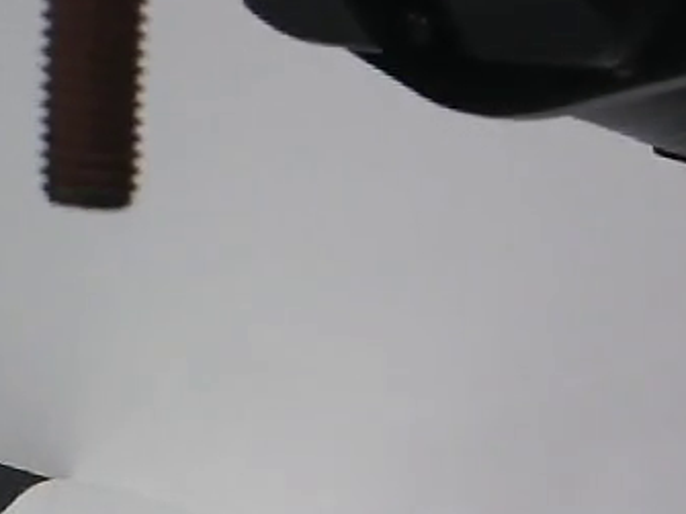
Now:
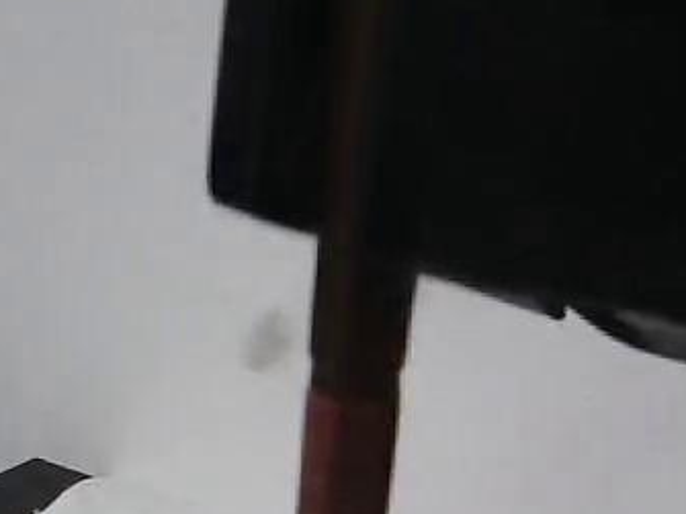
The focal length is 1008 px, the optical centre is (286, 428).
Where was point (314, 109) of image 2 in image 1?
moved
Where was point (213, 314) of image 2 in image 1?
[165, 307]
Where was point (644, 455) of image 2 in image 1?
[605, 433]
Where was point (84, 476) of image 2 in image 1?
[42, 478]
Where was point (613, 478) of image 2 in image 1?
[575, 458]
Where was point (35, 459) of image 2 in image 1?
out of view
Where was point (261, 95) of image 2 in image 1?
moved
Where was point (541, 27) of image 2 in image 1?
moved
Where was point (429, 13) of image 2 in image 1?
moved
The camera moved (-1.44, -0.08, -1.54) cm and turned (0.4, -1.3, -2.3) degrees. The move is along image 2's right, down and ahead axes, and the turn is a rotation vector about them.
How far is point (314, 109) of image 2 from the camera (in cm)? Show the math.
Same point in image 1: it moved, so can't triangulate
Depth ~ 8.4 cm
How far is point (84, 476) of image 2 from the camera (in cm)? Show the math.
Same point in image 1: (42, 478)
Lens distortion: small
With the camera's turn undone = (42, 478) rotated by (-0.4, 1.3, 2.3) degrees = (64, 475)
Disparity in x = 64 - 84 = -20 px
Pixels from centre = 64 - 286 = -222 px
Depth = (focal length * move right - pixels from centre * move ahead) / disparity = (1008 * (-1.44) - (-222) * (-1.54)) / (-20) = (-1451.52 - 341.88) / (-20) = -1793.4 / (-20) = 89.7 cm
